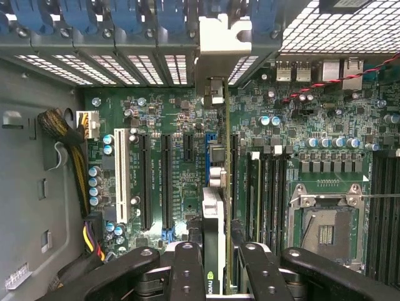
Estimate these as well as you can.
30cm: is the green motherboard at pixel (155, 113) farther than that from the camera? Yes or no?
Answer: No.
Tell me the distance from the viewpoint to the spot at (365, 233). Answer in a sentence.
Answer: I'd say 24.7cm.
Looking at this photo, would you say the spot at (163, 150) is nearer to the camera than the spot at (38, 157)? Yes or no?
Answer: No.
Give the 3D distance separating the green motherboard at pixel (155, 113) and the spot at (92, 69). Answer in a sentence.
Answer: It's about 7.5cm.
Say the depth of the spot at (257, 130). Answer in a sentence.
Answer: It's roughly 23.4cm from the lens.
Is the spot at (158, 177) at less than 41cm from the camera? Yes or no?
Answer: Yes.
